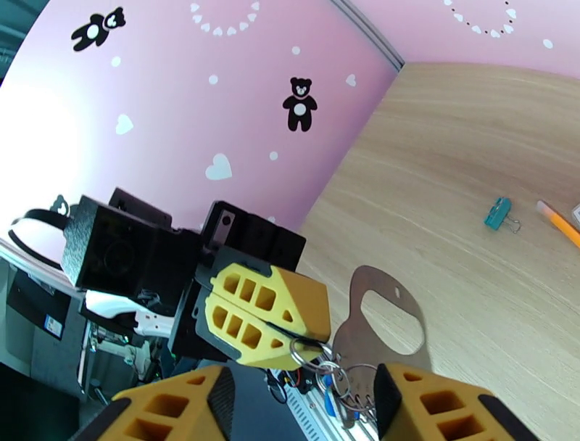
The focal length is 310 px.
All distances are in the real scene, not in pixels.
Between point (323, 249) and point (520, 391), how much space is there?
511mm

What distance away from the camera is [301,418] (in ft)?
1.669

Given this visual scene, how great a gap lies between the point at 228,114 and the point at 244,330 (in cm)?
66.7

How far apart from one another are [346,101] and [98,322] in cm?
81.2

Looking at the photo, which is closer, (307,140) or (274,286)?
(274,286)

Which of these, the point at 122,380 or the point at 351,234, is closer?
the point at 351,234

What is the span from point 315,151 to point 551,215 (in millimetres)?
632

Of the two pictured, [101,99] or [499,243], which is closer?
[499,243]

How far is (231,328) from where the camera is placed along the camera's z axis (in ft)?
0.478

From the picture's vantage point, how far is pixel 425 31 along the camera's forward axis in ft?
1.941

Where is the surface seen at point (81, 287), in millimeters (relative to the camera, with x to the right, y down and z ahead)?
(-102, 27, 112)

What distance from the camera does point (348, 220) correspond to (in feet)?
2.189

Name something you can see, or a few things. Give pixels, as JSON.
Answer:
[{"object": "keyring", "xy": [328, 367]}]

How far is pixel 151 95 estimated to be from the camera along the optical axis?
60.3cm

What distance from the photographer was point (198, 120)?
67.4cm

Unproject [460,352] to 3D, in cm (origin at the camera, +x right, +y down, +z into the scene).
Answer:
(22.8, 17.5, 36.0)

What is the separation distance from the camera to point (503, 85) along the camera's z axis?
46.5cm

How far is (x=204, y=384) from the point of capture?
0.074m
